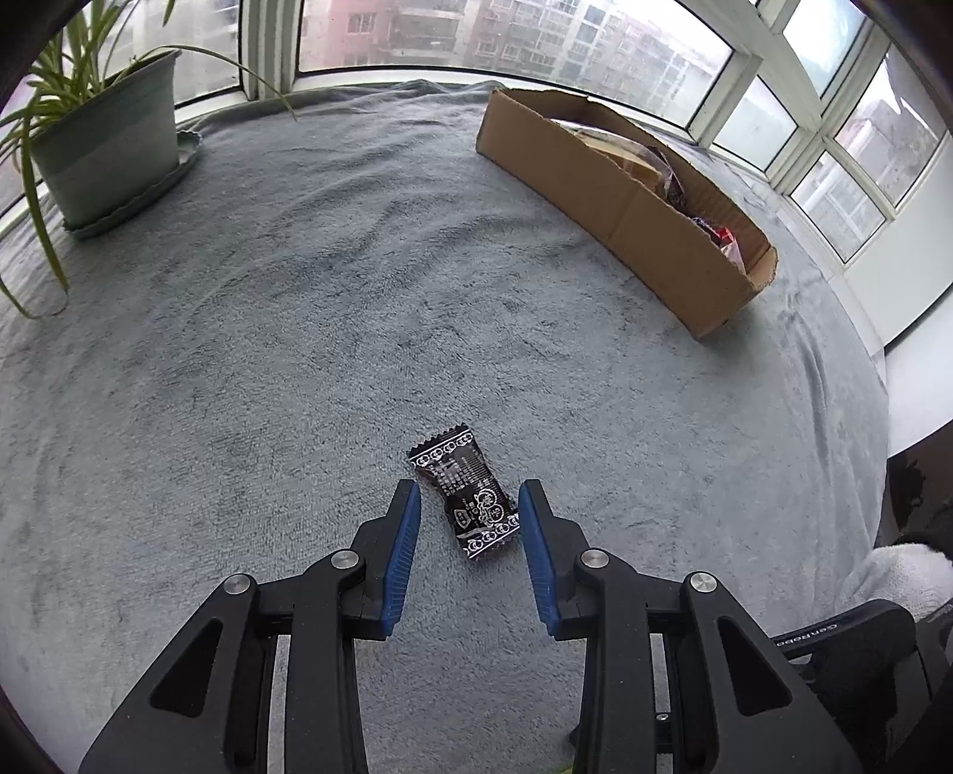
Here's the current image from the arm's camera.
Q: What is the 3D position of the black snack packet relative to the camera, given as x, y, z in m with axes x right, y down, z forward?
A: [0.004, 0.044, 0.131]
